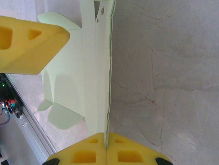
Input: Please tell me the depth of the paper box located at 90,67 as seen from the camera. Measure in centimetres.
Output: 21 centimetres
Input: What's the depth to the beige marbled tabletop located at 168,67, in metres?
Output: 0.16 metres
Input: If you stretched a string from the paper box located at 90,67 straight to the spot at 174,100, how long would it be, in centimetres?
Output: 11 centimetres
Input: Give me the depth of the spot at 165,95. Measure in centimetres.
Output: 17 centimetres
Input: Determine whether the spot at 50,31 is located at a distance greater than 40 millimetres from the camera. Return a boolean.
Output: true
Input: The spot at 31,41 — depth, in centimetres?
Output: 7 centimetres
